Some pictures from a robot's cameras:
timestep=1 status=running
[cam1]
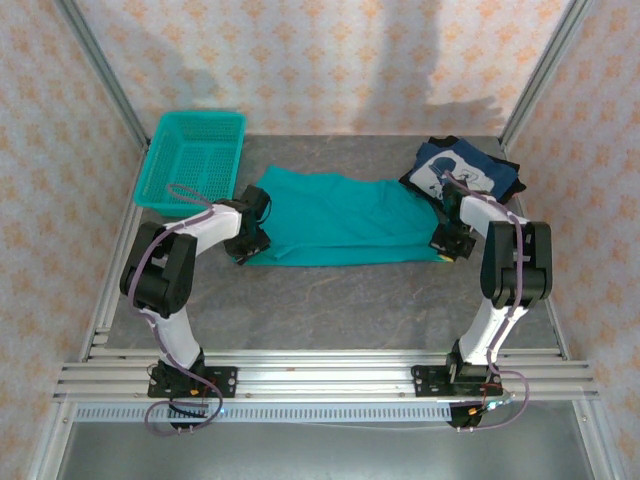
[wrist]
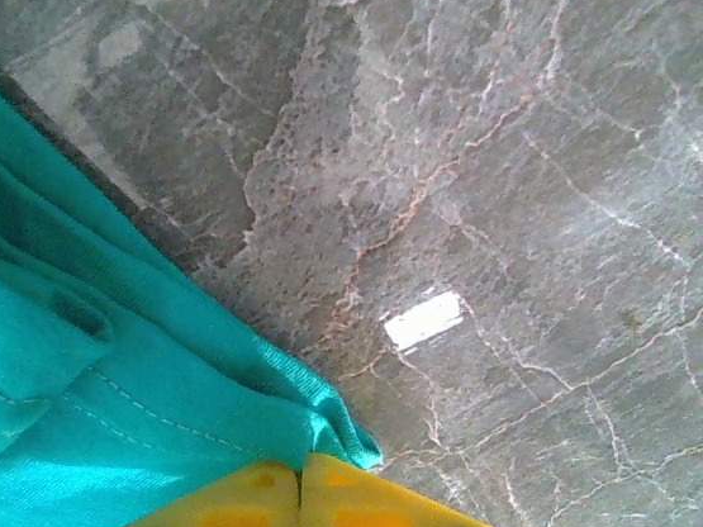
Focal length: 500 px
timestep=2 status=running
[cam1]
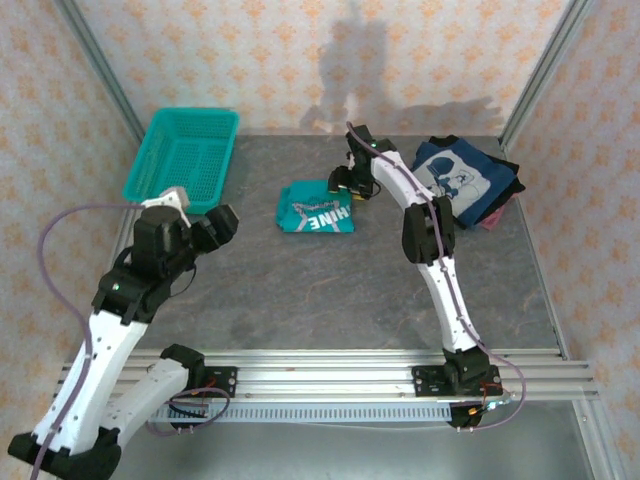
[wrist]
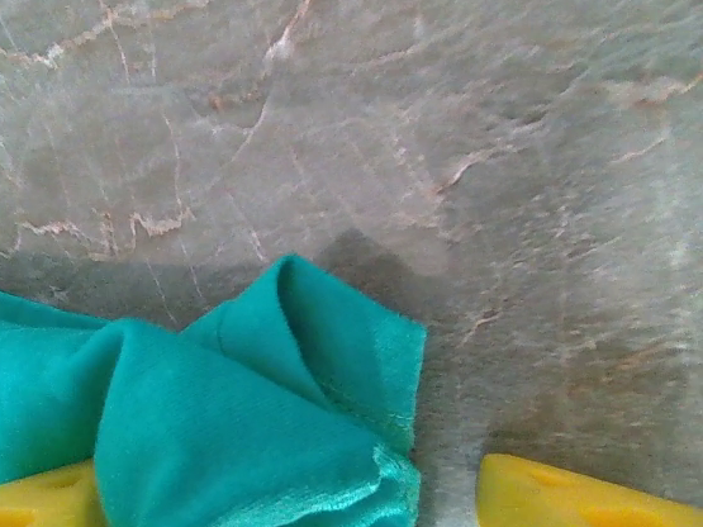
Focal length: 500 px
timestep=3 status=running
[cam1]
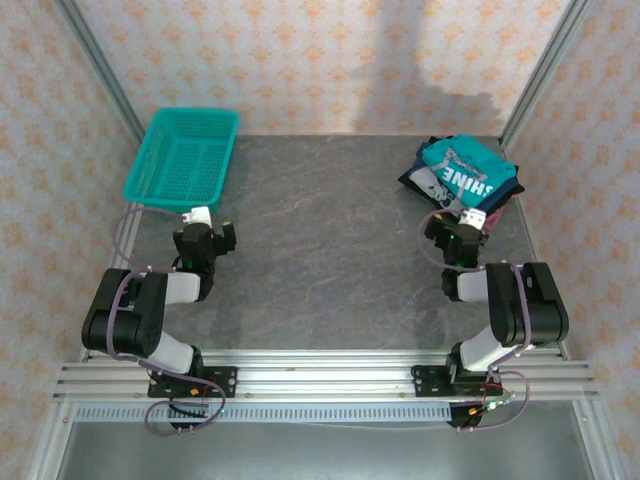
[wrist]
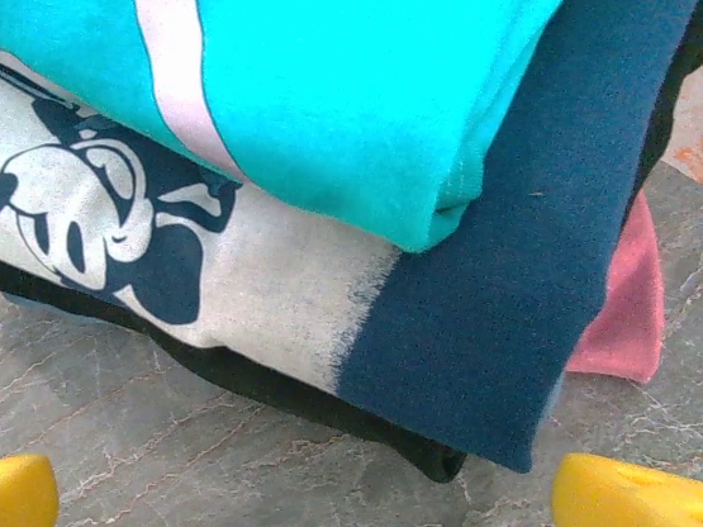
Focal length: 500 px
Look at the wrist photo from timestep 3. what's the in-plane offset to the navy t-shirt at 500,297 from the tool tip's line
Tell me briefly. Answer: 38 millimetres to the right and 29 millimetres up.
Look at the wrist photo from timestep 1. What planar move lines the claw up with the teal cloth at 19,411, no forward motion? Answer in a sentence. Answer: Slide 43 millimetres to the left and 24 millimetres up.
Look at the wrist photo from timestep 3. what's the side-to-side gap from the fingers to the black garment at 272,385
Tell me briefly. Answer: Should be 9 millimetres to the left.
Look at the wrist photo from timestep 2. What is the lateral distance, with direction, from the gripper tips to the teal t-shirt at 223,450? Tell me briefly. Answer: Around 11 millimetres to the left.
